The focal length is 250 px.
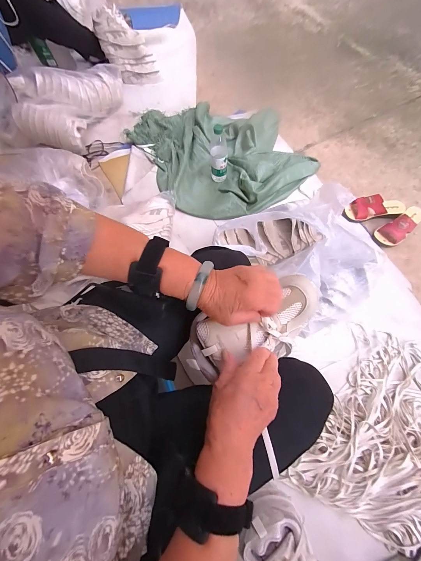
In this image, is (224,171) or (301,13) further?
(301,13)

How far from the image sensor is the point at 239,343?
344 mm

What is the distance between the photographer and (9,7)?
1015 millimetres

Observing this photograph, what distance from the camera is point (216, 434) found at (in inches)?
10.08

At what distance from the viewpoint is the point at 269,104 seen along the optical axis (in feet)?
4.067

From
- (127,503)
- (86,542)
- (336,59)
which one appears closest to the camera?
(86,542)

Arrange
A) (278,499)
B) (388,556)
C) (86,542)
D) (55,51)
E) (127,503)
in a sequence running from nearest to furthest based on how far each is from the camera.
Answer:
1. (86,542)
2. (127,503)
3. (278,499)
4. (388,556)
5. (55,51)

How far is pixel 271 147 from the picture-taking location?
3.433ft

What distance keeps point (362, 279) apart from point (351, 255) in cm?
9.0

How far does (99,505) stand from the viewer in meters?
0.197

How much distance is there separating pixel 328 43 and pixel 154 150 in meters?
1.282

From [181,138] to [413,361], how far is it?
46.41 inches

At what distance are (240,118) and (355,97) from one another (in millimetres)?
625

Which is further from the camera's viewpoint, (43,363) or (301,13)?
(301,13)

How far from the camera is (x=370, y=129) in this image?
3.746 ft

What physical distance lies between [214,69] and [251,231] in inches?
48.24

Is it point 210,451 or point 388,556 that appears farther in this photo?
point 388,556

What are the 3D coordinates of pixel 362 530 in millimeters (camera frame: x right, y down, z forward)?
(379, 620, 606)

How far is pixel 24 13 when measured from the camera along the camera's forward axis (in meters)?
1.047

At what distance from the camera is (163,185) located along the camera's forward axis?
99.5 cm

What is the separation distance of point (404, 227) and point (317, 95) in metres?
0.869

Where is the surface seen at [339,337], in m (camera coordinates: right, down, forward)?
(0.414, 0.181, 0.781)

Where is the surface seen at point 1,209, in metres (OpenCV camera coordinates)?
(-0.184, -0.063, 0.219)
